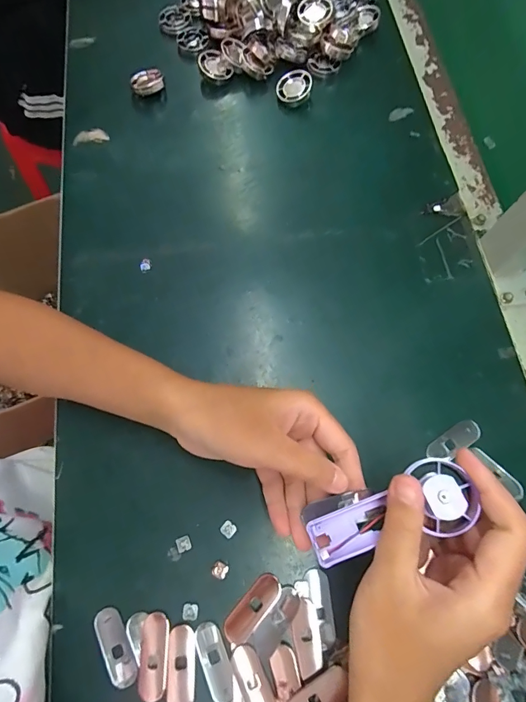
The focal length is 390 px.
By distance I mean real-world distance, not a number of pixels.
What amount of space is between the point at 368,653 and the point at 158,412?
17.5 cm

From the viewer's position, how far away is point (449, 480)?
0.197 m

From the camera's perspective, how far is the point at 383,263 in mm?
372

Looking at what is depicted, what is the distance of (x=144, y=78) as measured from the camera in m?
0.427

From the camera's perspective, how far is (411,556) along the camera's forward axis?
19.4cm

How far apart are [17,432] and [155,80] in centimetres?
61.7

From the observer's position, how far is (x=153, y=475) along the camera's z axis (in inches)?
11.66

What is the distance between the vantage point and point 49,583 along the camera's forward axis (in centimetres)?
28.8

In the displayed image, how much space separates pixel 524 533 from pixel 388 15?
0.582m

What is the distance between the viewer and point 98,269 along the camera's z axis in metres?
0.361

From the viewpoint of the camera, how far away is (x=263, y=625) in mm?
273

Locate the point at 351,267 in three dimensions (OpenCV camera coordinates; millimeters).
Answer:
(87, -82, 375)

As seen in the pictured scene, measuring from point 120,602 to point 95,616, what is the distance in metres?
0.018

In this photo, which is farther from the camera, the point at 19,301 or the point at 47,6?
the point at 47,6

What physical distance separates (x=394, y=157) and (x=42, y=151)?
28.24 inches

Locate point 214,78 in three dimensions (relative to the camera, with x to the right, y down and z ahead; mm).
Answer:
(-55, -312, 441)

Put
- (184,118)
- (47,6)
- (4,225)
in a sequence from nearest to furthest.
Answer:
(184,118) → (47,6) → (4,225)

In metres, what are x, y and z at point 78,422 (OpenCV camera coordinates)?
(-0.149, 0.057, 0.311)

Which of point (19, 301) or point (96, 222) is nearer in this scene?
point (19, 301)

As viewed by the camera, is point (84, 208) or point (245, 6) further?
point (245, 6)

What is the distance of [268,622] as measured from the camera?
0.274 meters

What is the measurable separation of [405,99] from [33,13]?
0.610 metres

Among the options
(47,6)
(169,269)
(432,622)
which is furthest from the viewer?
(47,6)
